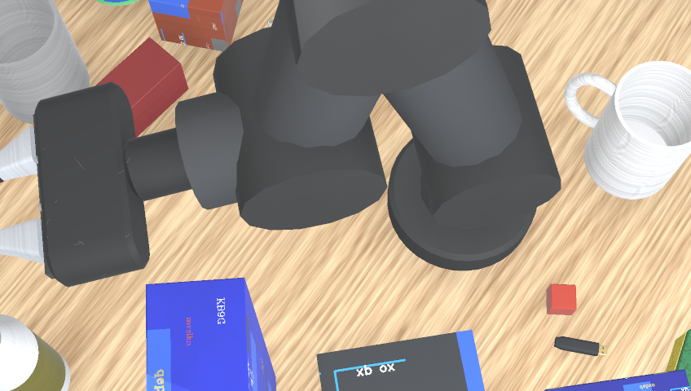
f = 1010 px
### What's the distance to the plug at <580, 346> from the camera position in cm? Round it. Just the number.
80

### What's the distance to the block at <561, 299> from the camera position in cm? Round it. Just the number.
80

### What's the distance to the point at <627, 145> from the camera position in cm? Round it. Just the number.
78

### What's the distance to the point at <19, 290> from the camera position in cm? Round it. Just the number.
82

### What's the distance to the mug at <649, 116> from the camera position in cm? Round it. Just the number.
86

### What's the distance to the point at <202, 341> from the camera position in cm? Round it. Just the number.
53

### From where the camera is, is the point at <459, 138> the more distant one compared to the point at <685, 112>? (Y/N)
N

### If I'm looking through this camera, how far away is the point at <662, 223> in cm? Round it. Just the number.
85

